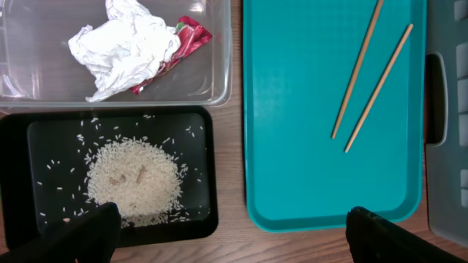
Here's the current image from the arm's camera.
**In the left-right direction, how far is the black tray at (38, 134) from the fingers? [cm] Return JSON. Positive means left.**
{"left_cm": 27.6}

**How far left or right should I steer the arm to line up with the rice at (145, 193)? [cm] Return JSON. Use signs: + is left.**
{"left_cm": 13.4}

**Would the gripper still be short of the teal tray at (309, 181) after advancing 47 centimetres in the direction it points? Return JSON.**
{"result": false}

